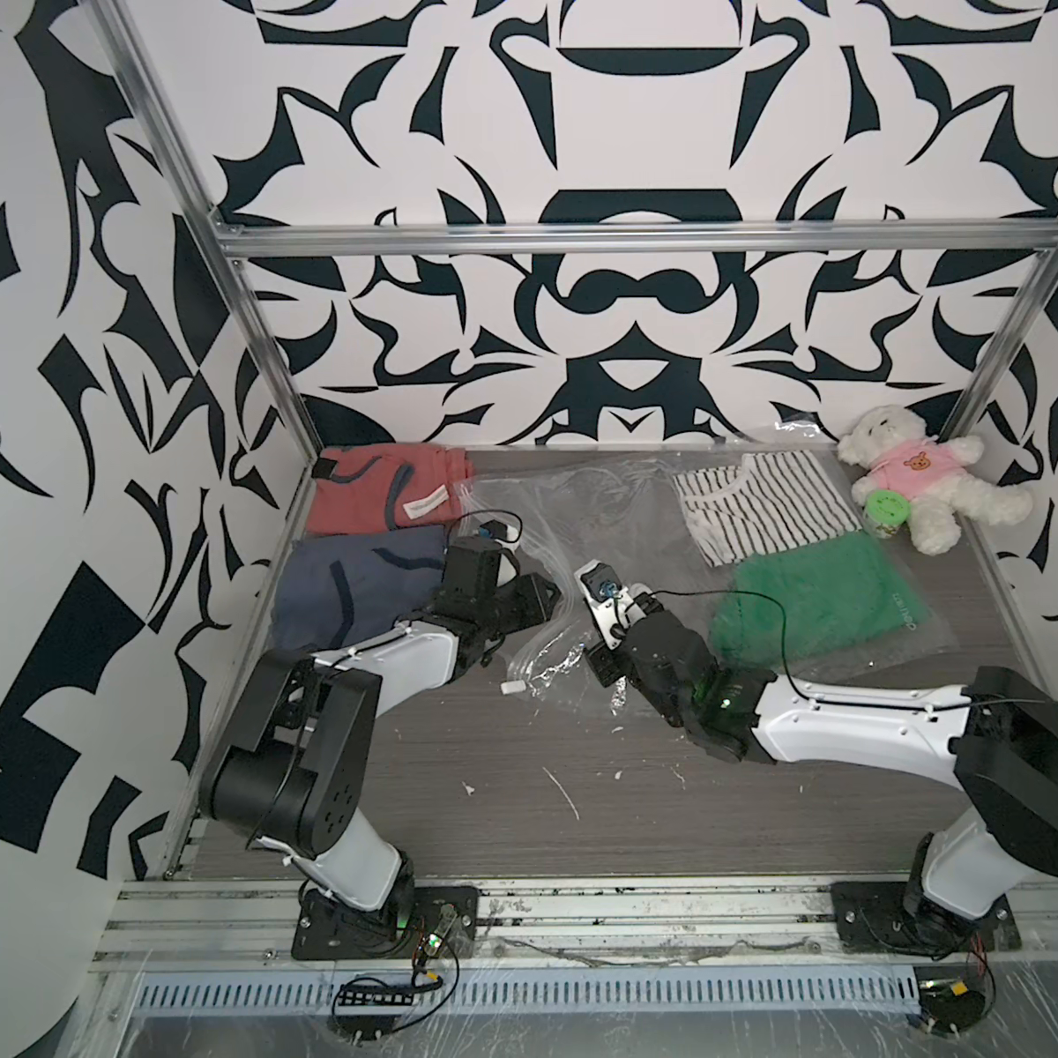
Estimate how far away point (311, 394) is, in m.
1.166
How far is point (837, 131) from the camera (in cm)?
85.0
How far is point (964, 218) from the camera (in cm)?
93.5
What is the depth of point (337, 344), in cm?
108.7
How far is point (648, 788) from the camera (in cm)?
85.7
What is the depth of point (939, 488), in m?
1.077
